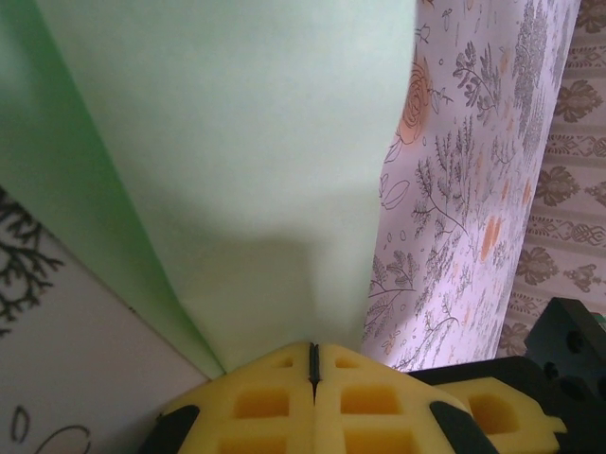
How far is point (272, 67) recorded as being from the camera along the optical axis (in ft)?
0.215

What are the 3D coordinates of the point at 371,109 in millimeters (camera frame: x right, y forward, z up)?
(17, 95, 31)

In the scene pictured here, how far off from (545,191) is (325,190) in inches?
26.61

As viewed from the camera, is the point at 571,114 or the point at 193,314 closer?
the point at 193,314

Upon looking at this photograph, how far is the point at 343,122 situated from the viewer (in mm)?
85

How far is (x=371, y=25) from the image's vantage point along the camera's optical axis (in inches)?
3.45

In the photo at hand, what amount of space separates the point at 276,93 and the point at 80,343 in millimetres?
51

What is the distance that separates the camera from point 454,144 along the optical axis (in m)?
0.173

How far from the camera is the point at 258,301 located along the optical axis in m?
0.077

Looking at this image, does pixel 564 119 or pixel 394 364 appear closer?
pixel 394 364

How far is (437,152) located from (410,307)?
0.232 feet

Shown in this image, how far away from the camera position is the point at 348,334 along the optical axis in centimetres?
11.1

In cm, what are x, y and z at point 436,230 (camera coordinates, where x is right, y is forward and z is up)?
(6.3, 17.8, -0.1)

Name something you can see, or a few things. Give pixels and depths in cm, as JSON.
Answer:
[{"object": "folded sheet", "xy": [237, 161], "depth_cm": 6.4}]

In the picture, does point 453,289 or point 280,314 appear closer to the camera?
point 280,314

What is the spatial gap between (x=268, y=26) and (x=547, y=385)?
0.110 m

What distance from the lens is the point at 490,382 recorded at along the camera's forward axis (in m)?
0.100

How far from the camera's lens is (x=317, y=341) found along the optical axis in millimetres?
98
